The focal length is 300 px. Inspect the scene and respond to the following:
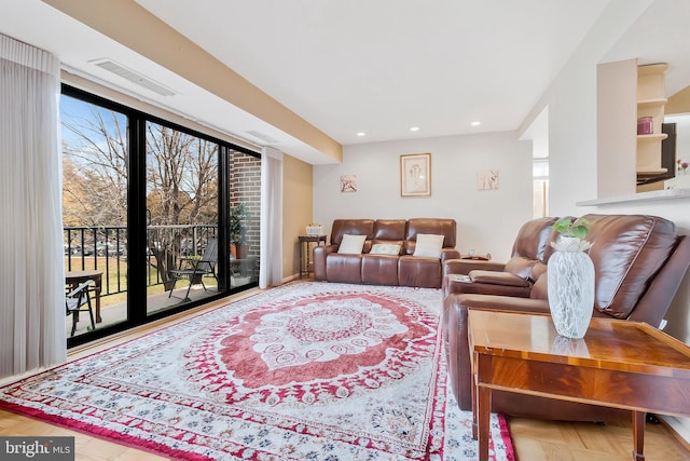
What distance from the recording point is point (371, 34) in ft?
7.73

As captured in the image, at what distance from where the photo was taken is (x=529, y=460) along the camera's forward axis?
1.22 m

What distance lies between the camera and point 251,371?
1955mm

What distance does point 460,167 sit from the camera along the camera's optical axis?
5.23m

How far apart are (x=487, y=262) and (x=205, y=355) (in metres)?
2.58

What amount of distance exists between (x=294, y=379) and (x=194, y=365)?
74 cm

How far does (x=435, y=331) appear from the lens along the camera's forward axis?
267cm

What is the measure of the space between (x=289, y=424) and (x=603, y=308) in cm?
152

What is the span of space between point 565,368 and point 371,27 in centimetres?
243

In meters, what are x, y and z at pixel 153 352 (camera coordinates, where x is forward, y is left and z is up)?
(2.24, 1.42, -0.91)

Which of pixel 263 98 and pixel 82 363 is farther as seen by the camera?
pixel 263 98

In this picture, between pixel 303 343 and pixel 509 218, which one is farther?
pixel 509 218

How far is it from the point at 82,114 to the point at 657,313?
3.95 metres

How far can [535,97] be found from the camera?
3.63 metres

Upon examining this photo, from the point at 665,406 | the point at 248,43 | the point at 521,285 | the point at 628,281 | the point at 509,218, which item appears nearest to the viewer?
the point at 665,406

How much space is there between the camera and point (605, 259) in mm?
1396

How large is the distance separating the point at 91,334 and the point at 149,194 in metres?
1.37

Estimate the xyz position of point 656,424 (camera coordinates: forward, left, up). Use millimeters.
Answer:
(1421, -1466, -915)

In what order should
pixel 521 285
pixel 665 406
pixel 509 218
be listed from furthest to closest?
pixel 509 218
pixel 521 285
pixel 665 406

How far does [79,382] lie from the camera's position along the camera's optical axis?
1.83 m

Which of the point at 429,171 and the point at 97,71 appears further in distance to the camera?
the point at 429,171

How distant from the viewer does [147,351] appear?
2.27m

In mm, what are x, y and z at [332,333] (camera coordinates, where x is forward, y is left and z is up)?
(2609, 107, -887)
